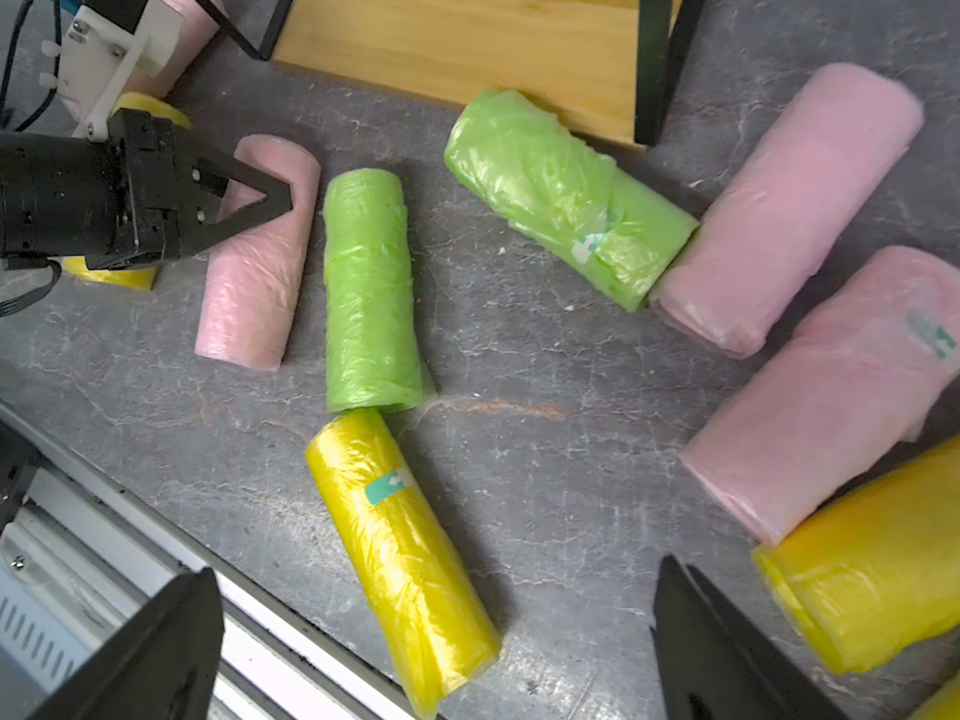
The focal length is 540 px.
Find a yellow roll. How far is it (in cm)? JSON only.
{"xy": [443, 640], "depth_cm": 25.8}
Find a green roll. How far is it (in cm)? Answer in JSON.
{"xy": [546, 180], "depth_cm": 29.0}
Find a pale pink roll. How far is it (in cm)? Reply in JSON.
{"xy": [873, 355], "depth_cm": 22.3}
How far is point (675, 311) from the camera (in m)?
0.27
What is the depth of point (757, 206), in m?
0.26
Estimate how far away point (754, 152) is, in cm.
27.2
